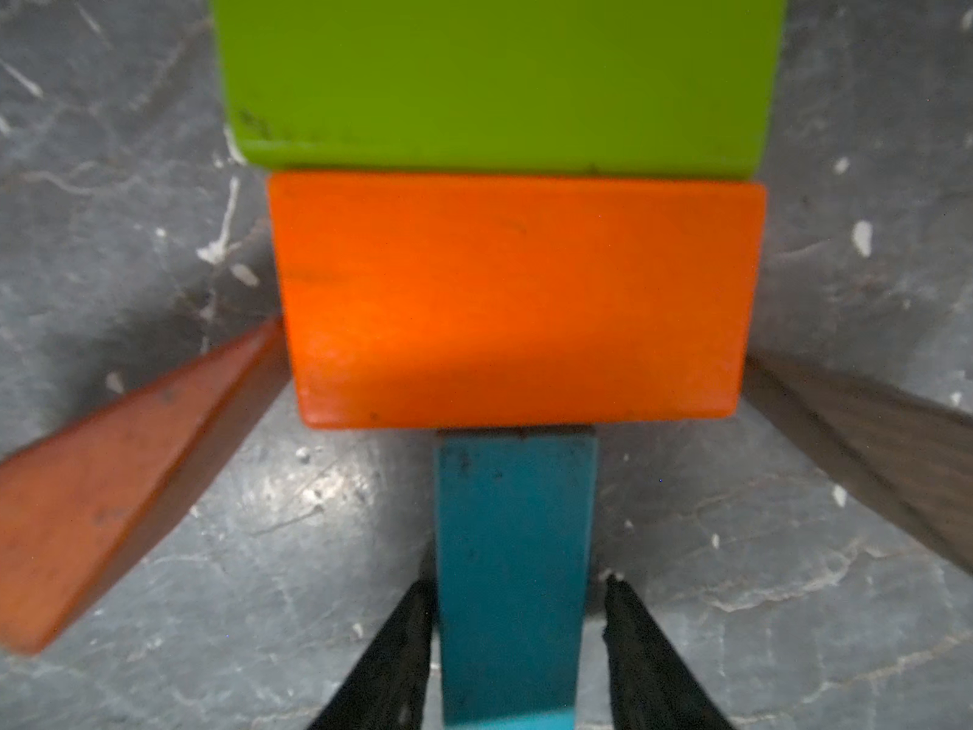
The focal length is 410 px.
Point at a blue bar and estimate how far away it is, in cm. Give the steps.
Pixel: (512, 538)
Edges: (435, 579), (588, 579)
Size in the image = 588 - 435 = 153 px
Actual size ≈ 2.9 cm
Distance from the camera = focal length · actual size / size in the image = 410 · 2.9 / 153 = 7.8 cm
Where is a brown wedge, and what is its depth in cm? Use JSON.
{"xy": [922, 462], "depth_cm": 6.4}
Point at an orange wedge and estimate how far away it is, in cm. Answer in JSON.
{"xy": [89, 505], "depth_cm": 5.4}
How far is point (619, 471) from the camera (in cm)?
9.2
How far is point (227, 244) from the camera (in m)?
0.072
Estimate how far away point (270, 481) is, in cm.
8.4
